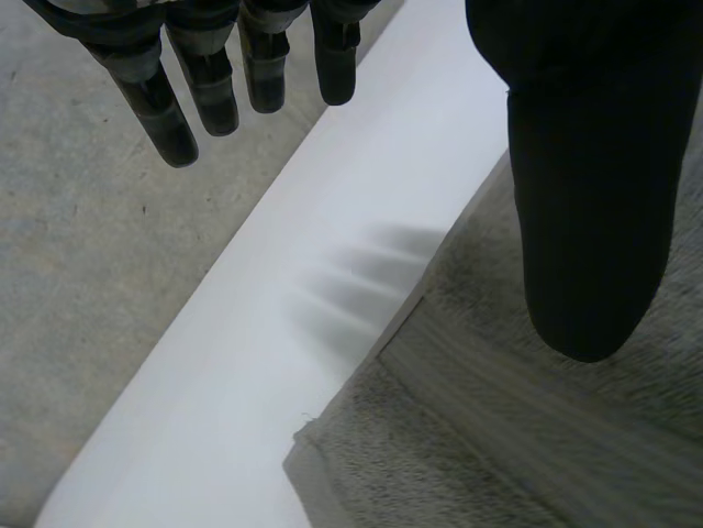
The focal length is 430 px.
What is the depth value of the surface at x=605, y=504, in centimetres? 11.6 centimetres
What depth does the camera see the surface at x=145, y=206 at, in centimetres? 48.4 centimetres
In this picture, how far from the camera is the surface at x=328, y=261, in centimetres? 31.6 centimetres
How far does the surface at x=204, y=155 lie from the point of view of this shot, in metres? 0.507 metres
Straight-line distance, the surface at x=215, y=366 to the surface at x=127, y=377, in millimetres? 220 millimetres
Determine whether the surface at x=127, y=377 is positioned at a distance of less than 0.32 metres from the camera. no
